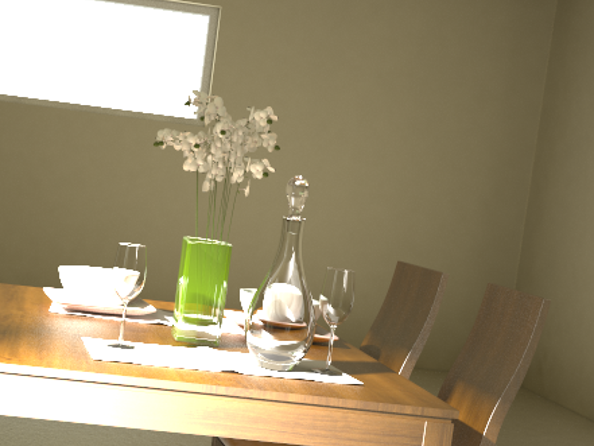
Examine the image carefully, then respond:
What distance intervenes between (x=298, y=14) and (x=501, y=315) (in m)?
5.78

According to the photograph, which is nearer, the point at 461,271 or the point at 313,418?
the point at 313,418

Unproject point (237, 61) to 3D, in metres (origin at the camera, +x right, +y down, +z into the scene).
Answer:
(-0.42, -1.13, 8.40)

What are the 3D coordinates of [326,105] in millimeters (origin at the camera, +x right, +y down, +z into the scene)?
(202, -827, 8552)

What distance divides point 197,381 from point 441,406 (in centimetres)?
51

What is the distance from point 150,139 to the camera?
830cm

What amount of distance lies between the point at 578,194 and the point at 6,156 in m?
3.85

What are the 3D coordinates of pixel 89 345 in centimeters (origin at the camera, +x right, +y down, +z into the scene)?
(-46, 27, 261)

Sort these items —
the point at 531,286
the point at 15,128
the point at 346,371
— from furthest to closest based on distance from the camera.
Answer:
the point at 531,286 → the point at 15,128 → the point at 346,371

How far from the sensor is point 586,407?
25.0 ft

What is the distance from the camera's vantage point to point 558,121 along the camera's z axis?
8567 mm

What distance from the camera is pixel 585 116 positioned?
817 centimetres

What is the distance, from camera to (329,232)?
8606 millimetres

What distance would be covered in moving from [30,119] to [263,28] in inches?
68.7

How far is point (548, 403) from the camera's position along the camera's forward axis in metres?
8.01

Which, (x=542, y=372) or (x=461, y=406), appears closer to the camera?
(x=461, y=406)

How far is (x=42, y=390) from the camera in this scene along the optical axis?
2.28 m

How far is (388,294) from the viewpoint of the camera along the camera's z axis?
11.8ft

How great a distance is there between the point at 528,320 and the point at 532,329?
0.14 ft

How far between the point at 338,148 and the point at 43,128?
2088 millimetres

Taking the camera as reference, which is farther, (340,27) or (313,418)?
(340,27)

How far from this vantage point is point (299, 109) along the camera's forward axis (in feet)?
27.9

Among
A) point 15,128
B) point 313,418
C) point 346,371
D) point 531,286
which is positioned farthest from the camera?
point 531,286
